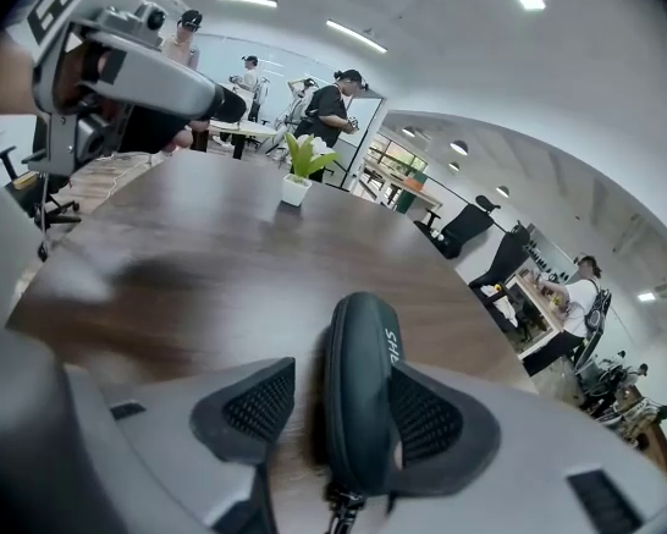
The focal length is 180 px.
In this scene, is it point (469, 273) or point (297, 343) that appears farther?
point (469, 273)

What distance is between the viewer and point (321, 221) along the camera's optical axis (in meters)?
0.361

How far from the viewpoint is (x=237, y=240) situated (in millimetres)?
229

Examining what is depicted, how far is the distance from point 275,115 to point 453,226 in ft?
14.536

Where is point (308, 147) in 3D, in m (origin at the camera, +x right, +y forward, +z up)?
(-0.047, 0.297, 0.215)

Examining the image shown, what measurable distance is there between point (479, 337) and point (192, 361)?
1.425 ft

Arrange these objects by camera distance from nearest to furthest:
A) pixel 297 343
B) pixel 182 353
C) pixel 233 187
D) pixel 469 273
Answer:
pixel 182 353 < pixel 297 343 < pixel 233 187 < pixel 469 273

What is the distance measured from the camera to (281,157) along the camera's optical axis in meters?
3.363

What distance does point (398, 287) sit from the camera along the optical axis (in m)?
0.296

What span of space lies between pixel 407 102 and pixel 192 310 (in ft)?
17.153

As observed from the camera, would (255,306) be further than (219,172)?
No

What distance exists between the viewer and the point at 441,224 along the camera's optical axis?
2.305 m

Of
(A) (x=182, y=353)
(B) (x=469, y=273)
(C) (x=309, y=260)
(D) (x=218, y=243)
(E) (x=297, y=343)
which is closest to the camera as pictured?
(A) (x=182, y=353)

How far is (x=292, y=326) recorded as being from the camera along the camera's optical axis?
0.173 m

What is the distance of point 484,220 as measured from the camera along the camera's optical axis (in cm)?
162.1

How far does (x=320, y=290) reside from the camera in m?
0.224

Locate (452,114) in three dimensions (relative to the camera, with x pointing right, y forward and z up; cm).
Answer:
(193.4, 217.5, 256.4)

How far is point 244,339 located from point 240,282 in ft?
0.208

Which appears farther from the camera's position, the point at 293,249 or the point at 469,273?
the point at 469,273

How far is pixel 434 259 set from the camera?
47.4 cm

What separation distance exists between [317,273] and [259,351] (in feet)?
0.411

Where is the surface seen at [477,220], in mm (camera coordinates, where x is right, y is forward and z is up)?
(1611, 1705, 533)

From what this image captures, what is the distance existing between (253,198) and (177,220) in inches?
5.80
